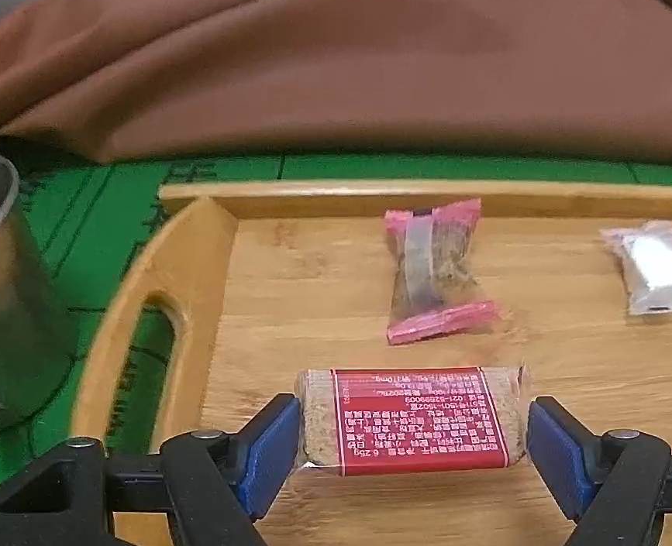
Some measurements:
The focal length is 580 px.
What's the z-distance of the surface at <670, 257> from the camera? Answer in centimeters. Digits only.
24.1
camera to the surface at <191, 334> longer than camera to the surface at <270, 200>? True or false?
false
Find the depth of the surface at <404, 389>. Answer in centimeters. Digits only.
16.0
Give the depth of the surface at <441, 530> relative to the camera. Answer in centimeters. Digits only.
17.7
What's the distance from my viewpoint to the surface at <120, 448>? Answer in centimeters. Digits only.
21.1
